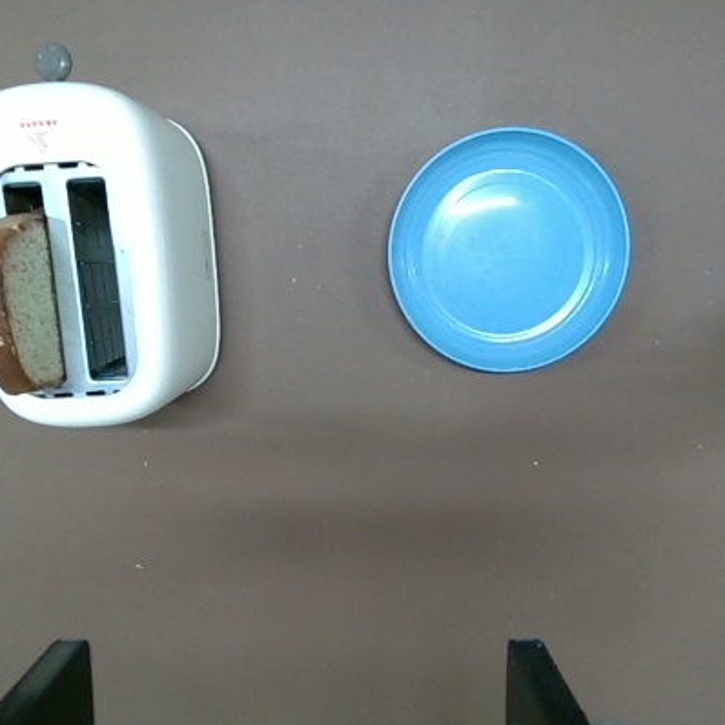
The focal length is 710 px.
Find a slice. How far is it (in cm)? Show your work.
Location: (10, 263)
Edge pixels: (2, 220), (26, 389)
Apparent size = sqrt((26 - 2)**2 + (389 - 220)**2) = 171 px
Physical size ~ 9.8 cm
Depth = focal length * physical size / apparent size = 710 * 9.8 / 171 = 40.7 cm
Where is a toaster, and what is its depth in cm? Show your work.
Location: (112, 172)
Edge pixels: (73, 85), (109, 424)
Apparent size = sqrt((109 - 73)**2 + (424 - 85)**2) = 341 px
Physical size ~ 21.4 cm
Depth = focal length * physical size / apparent size = 710 * 21.4 / 341 = 44.6 cm
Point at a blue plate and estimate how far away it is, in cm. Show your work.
Location: (509, 234)
Edge pixels: (509, 128), (509, 370)
Apparent size = 370 - 128 = 242 px
Physical size ~ 19.8 cm
Depth = focal length * physical size / apparent size = 710 * 19.8 / 242 = 58.1 cm
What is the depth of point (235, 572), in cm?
66.1
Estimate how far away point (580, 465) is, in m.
0.635
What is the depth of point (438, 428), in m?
0.632
